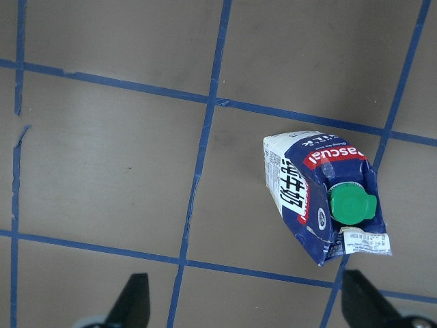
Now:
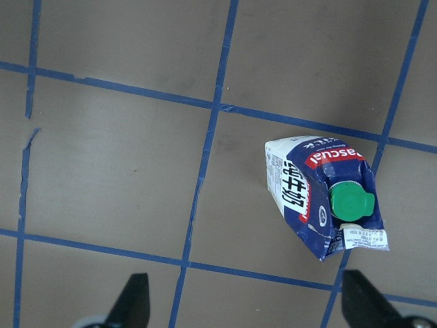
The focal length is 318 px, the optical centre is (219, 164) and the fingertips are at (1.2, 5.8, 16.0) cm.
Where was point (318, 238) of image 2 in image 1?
[317, 241]
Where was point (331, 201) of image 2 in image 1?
[331, 203]
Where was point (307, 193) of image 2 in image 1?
[306, 193]
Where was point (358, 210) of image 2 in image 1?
[359, 213]
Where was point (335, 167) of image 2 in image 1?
[335, 167]
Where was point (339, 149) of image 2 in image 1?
[339, 148]
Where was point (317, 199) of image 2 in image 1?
[316, 201]
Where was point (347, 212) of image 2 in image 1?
[348, 215]
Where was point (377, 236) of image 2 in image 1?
[379, 240]
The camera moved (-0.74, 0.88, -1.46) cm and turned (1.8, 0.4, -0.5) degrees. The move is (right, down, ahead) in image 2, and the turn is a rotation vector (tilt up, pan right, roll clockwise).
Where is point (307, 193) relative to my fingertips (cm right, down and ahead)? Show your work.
In image 1: (306, 193)
Lens distortion: small
With the camera's turn undone = (306, 193) rotated by (-1.8, -0.4, 0.5) degrees = (304, 204)
Shift in y = 204 - 193 = 11 px
Pixels from centre = 204 - 164 = 40 px
Depth = (focal length * move down - pixels from centre * move ahead) / shift = (318 * 0.88 - 40 * (-1.46)) / 11 = (279.84 - (-58.4)) / 11 = 338.24 / 11 = 30.7 cm
Right of the camera = (x - centre x) * depth / focal length = (307 - 219) * 30.7 / 318 = 8.5 cm
Down from the camera = (y - centre y) * depth / focal length = (193 - 164) * 30.7 / 318 = 2.8 cm
From the fingertips = (right, down, depth) - fingertips = (8.5, 2.8, 30.7) - (1.2, 5.8, 16.0) = (7.3, -3.0, 14.7) cm
Would closing now pinch that exact spot? no
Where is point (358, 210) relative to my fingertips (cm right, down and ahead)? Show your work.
In image 1: (359, 213)
Lens distortion: small, but there's too little parallax to triangulate reliably
Depth ≈ 25.8 cm
Right of the camera = (x - centre x) * depth / focal length = (358 - 219) * 25.8 / 318 = 11.3 cm
Down from the camera = (y - centre y) * depth / focal length = (210 - 164) * 25.8 / 318 = 3.7 cm
From the fingertips = (right, down, depth) - fingertips = (11.3, 3.7, 25.8) - (1.2, 5.8, 16.0) = (10.1, -2.1, 9.8) cm
Would closing now pinch that exact spot? no
